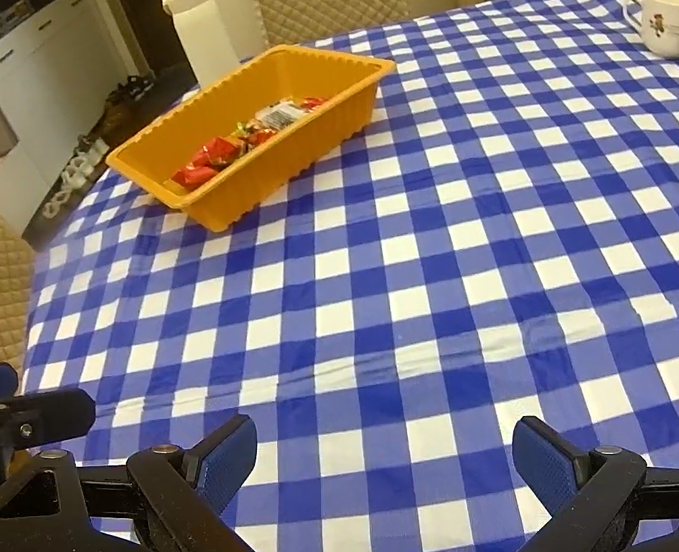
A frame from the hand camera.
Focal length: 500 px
**Which one's nearer, the spot at pixel column 45, row 358 or the spot at pixel column 367, row 7?**
The spot at pixel column 45, row 358.

**The spot at pixel column 525, row 2 and the spot at pixel column 119, row 169: which one is nearer to the camera?**
The spot at pixel column 119, row 169.

**What's the spatial distance between the spot at pixel column 525, row 2 and the spot at pixel column 485, row 438? Round it.**
74 cm.

**Determine whether the spot at pixel column 431, row 323 is positioned farther from the camera than the spot at pixel column 485, row 438. (yes/no)**
Yes.

**How far apart, point to point, are the spot at pixel column 431, row 323 and the spot at pixel column 45, row 358? Round it.**
36 cm.

**Let me know whether the spot at pixel column 353, row 48 is farther from the camera than 30 cm. (yes/no)**
Yes.

